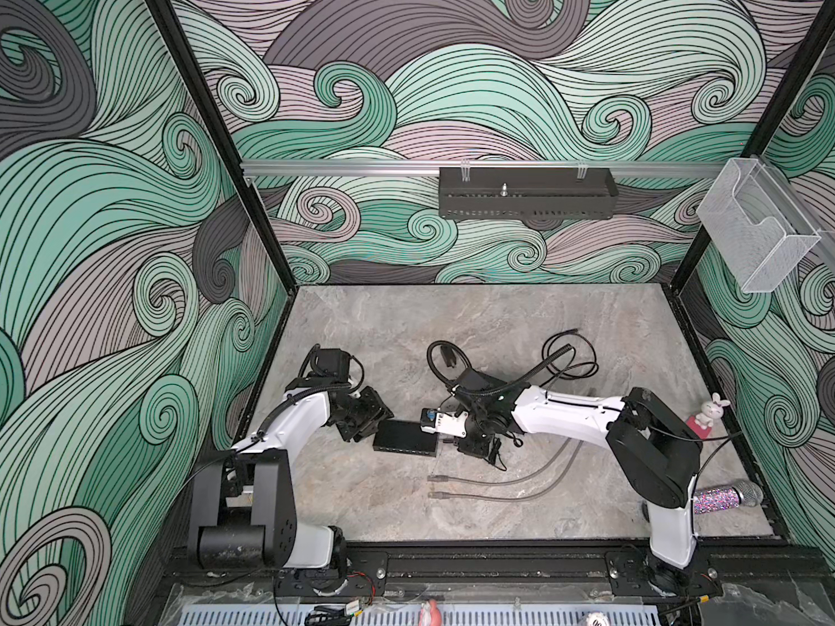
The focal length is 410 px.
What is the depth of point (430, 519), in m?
0.818
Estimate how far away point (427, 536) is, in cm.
79.6
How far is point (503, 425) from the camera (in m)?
0.664
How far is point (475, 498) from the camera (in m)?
0.841
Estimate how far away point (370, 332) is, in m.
1.134
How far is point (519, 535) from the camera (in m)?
0.802
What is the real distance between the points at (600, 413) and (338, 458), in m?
0.603
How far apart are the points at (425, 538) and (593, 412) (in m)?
0.465
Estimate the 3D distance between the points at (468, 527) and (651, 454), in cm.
46.0
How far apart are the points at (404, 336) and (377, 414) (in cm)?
35.7
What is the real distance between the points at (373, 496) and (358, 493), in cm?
3.3
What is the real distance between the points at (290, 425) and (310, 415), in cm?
4.8
